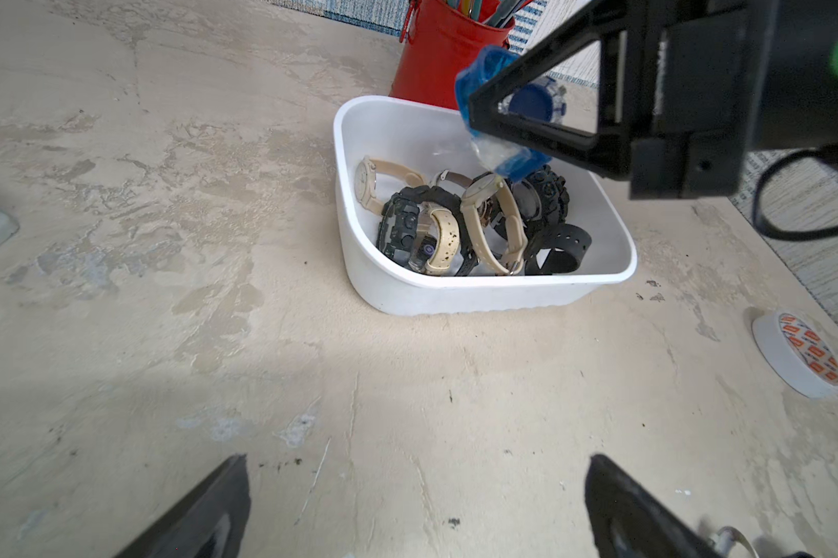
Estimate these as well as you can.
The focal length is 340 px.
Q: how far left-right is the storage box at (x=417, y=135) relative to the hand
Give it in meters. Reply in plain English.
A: In the left-right direction, the storage box is displaced from the claw by 0.002 m to the left.
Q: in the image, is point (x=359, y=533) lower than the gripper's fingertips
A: Yes.
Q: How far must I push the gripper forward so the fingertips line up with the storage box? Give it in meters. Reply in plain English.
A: Along the gripper's pointing direction, the storage box lies ahead of the fingertips by 0.250 m.
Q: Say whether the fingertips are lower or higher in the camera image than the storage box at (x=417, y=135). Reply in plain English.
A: In the camera image, the fingertips appear lower than the storage box at (x=417, y=135).
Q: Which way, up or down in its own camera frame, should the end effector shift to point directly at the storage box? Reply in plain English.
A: To point straight at the storage box, the robot's hand shifts in its camera picture up.
